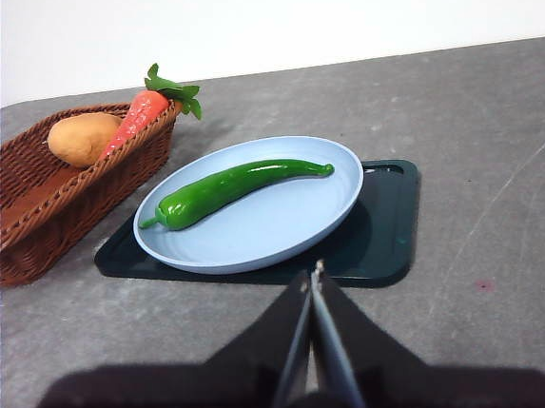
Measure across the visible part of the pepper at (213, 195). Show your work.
Real size ≈ 15.8 cm
Edge pixels: (140, 222), (308, 161)
Size in the image = √((308 − 140)² + (222 − 161)²) = 179 px
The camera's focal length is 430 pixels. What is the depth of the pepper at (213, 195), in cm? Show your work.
Distance = focal length × real size ÷ size in the image = 430 × 15.8 ÷ 179 = 38.0 cm
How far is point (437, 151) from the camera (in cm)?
42.4
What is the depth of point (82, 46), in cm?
79.6
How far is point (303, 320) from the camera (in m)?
0.102
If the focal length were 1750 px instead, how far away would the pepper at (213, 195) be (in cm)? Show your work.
Distance = focal length × real size ÷ size in the image = 1750 × 15.8 ÷ 179 = 154.5 cm
